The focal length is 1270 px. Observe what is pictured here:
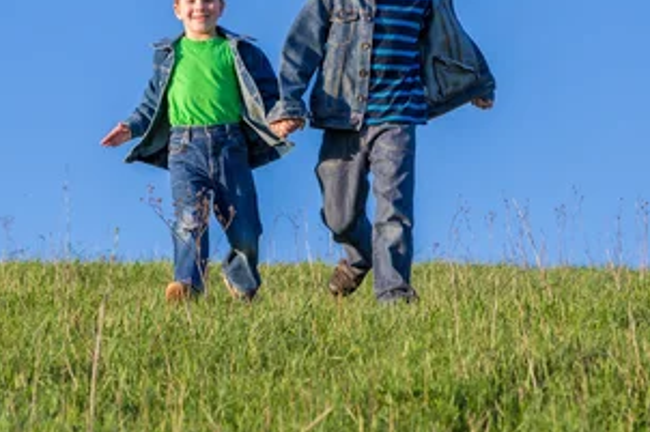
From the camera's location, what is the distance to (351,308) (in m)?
6.49

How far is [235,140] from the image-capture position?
8.23 meters

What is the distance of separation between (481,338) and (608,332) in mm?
713

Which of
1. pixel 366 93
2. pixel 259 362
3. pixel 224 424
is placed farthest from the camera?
pixel 366 93

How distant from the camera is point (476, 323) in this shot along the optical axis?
5765 millimetres

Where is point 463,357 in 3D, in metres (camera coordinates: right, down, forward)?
(0.52, 0.53, 4.85)

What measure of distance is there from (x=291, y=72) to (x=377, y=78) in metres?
0.53

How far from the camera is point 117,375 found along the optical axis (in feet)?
15.9

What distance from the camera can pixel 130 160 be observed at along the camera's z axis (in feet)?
28.9

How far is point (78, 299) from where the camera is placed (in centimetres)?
730

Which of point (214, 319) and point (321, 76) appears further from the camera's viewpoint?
point (321, 76)

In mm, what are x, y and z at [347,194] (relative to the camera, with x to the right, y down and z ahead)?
(140, -136, 8002)

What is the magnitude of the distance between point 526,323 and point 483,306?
0.64m

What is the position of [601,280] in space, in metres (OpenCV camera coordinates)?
(1.95, 0.45, 9.18)

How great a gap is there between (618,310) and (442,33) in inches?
93.7

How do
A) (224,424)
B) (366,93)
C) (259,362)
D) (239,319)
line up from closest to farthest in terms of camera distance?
(224,424) → (259,362) → (239,319) → (366,93)

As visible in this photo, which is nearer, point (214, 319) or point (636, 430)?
point (636, 430)

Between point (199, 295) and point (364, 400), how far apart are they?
352cm

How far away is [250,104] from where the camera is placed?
8.16 m

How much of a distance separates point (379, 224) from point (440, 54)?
1.17 m

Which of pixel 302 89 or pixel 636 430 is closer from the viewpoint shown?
pixel 636 430

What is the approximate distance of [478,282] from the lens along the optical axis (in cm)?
863

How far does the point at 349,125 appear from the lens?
7827 millimetres
